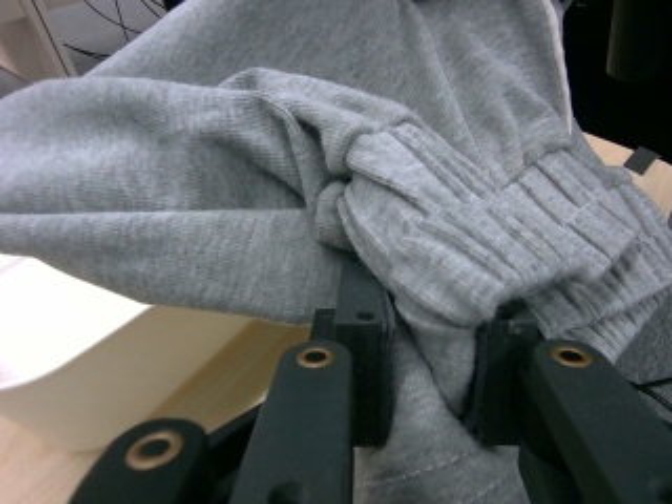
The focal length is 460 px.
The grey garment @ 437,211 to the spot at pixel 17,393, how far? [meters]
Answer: 0.190 meters.
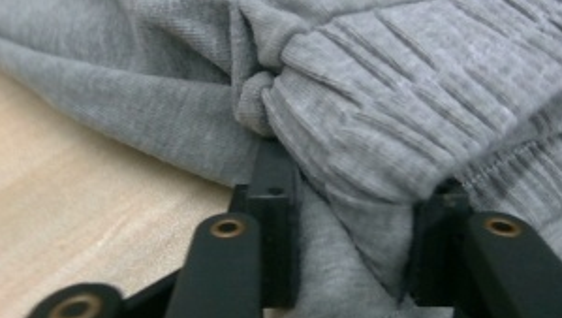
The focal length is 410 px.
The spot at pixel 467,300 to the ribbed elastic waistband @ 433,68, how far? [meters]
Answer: 0.045 meters.
